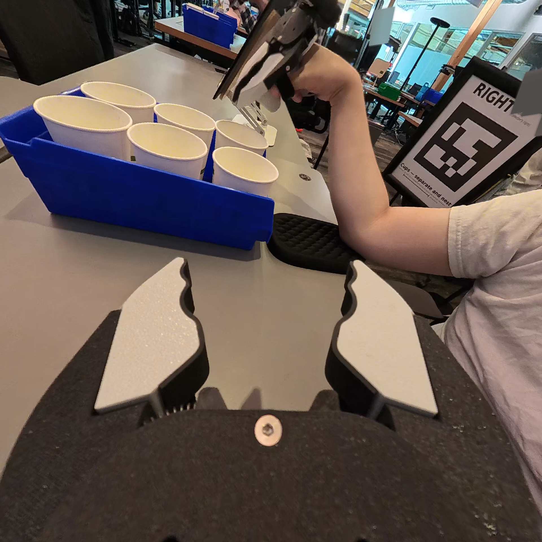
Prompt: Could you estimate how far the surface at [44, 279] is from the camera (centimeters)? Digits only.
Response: 23

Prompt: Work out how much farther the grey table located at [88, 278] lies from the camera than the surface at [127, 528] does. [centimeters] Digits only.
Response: 21

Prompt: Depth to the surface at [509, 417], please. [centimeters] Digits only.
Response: 27

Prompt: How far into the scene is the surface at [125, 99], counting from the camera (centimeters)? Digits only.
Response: 34

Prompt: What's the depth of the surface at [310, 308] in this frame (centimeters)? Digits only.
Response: 32

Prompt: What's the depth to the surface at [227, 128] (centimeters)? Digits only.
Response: 37

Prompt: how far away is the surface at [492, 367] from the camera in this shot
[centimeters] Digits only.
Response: 30

